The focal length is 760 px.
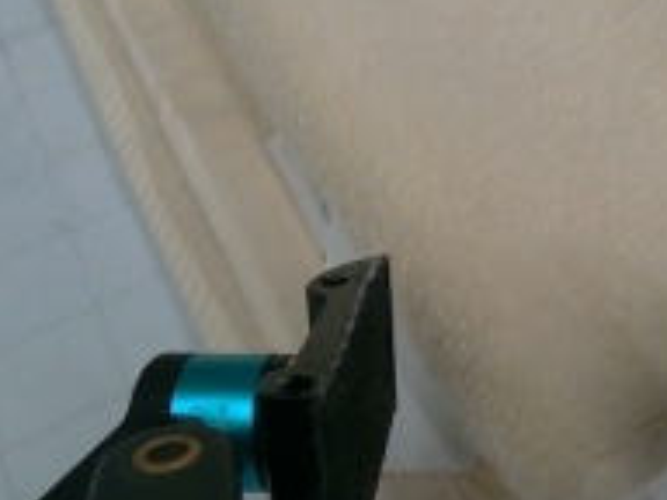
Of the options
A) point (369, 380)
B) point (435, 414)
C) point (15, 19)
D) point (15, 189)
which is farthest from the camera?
point (15, 19)

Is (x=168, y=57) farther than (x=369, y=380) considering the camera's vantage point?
Yes

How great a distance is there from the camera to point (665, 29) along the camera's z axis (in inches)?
6.56

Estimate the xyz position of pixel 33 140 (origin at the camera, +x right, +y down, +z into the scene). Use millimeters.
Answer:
(-63, -23, 178)

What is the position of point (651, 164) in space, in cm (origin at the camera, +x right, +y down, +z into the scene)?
(6.7, -1.8, 15.2)

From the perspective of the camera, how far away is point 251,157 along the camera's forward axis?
167mm

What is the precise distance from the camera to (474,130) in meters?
0.162

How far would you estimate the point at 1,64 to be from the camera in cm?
19.2

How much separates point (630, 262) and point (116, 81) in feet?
0.391

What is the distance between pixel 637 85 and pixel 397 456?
3.93 inches

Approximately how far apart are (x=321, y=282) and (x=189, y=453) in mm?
33

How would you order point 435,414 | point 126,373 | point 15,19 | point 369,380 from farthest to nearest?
point 15,19
point 126,373
point 435,414
point 369,380

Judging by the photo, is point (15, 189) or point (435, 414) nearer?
point (435, 414)

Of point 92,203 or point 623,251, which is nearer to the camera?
point 623,251

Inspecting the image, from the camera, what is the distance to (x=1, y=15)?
0.200 meters

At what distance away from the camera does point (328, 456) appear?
7.2 cm

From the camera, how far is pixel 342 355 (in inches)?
3.09

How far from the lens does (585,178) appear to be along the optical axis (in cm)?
15.2

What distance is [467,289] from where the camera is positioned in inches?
5.47

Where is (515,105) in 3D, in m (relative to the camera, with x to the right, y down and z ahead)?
(0.040, -0.032, 0.163)

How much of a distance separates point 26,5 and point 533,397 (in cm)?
15.5

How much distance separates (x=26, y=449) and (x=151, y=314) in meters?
0.031
